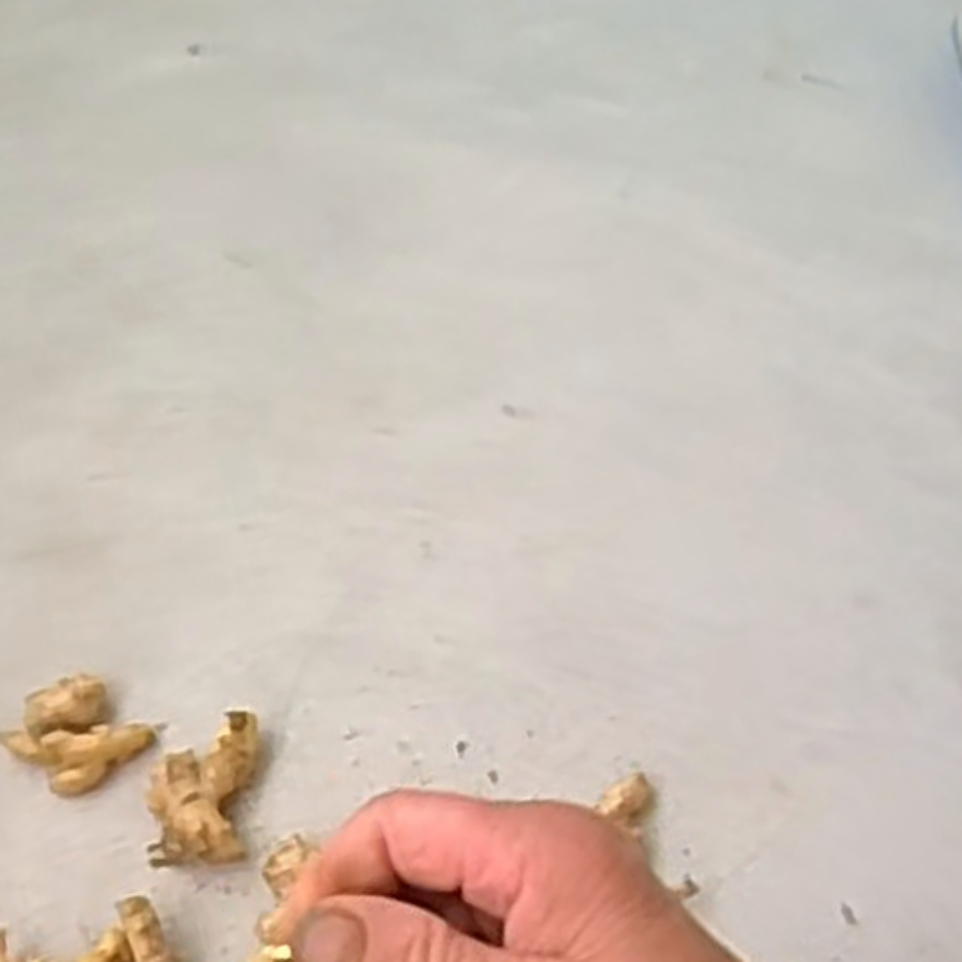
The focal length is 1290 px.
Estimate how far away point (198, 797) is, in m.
0.676
